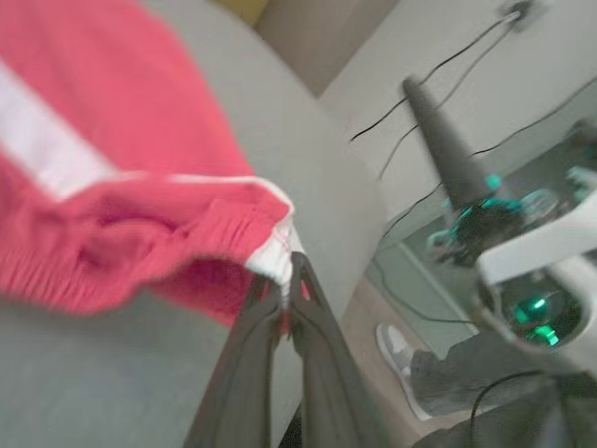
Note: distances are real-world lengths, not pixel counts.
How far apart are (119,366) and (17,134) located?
0.134m

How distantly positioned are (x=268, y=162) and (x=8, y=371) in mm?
296

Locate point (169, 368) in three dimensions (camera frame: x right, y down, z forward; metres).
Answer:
(-0.077, 0.087, 0.173)

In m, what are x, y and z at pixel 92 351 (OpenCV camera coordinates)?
(-0.108, 0.067, 0.149)

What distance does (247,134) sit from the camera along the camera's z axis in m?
0.372

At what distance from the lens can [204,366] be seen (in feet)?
0.620

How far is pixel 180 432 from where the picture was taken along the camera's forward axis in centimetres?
15.8

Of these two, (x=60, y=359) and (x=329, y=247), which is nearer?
(x=60, y=359)

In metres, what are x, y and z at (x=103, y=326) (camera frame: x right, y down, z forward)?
(-0.108, 0.057, 0.158)

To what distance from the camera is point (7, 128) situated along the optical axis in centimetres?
14.6

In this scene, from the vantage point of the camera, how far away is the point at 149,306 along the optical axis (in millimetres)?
181

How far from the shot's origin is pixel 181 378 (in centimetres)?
17.5

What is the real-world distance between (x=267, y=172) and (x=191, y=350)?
0.218 meters

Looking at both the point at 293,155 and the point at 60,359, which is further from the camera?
the point at 293,155

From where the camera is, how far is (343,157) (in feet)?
1.738

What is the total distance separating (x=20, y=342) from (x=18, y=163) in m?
0.087

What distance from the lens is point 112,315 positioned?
0.164 meters

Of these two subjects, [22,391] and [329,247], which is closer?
[22,391]

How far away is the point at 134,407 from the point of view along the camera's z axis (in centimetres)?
15.1

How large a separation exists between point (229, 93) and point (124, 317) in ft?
1.076

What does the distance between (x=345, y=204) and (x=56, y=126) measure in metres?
0.342
